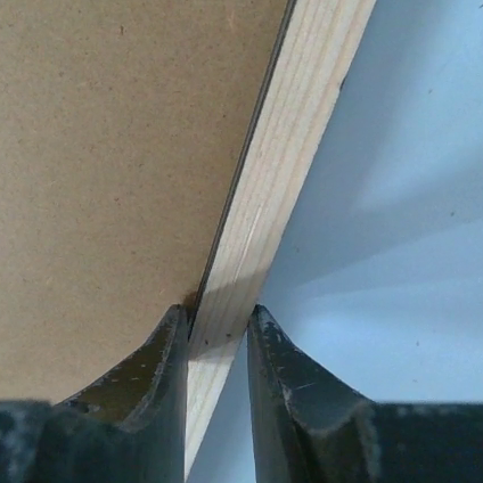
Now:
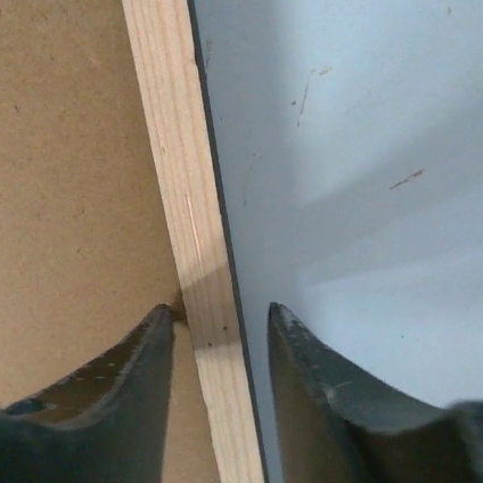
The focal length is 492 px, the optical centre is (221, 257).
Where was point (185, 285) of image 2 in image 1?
moved
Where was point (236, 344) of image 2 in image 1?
moved
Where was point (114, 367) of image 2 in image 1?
on the gripper
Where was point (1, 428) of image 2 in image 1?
on the gripper
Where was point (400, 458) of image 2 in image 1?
on the gripper
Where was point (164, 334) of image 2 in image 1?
on the gripper
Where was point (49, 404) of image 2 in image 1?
on the gripper
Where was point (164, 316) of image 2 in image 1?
on the gripper
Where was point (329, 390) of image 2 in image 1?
on the gripper
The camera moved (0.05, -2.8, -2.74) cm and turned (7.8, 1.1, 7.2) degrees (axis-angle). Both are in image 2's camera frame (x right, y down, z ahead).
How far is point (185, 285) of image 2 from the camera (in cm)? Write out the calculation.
Same point in image 1: it moved, so can't triangulate
Depth ≈ 14.8 cm
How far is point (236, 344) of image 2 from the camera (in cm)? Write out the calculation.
Same point in image 1: it moved, so can't triangulate
Depth ≈ 15.4 cm
